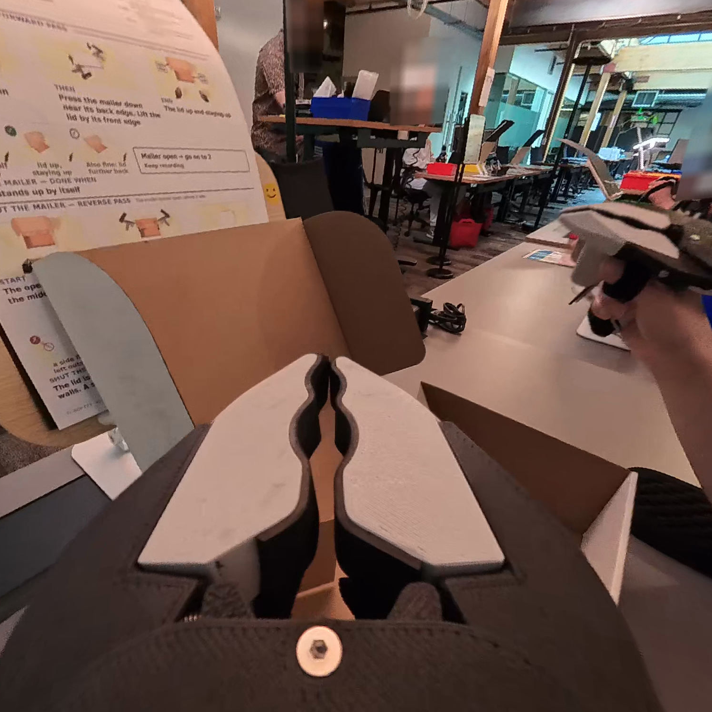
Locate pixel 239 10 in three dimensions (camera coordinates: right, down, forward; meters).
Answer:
(-1.317, -3.748, 4.428)

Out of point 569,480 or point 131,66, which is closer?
point 131,66

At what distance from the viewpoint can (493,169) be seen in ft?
16.254

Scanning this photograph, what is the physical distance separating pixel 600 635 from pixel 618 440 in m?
0.647

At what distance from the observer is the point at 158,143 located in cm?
35.8

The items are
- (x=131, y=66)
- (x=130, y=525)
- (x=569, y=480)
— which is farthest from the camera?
(x=569, y=480)

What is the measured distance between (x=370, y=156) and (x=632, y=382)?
4.627 m

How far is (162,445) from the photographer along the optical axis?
277 mm

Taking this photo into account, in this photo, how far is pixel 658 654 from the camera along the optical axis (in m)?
0.327

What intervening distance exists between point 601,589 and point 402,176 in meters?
5.442

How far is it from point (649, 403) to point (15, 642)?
2.788 ft

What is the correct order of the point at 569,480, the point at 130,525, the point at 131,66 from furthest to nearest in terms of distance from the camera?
the point at 569,480
the point at 131,66
the point at 130,525

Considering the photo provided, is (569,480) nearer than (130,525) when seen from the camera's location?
No

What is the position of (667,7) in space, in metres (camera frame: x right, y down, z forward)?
(3.450, -3.875, 4.914)

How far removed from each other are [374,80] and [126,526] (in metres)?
2.682

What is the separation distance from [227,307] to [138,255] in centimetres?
9.2

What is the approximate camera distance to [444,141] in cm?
505.9

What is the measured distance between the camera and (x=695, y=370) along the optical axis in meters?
0.369

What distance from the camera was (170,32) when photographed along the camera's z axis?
389mm

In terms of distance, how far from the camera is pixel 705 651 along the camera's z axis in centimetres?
33.4

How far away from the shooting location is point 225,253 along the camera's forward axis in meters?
0.401

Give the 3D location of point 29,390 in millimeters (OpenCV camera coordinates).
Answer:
(-256, 28, 278)
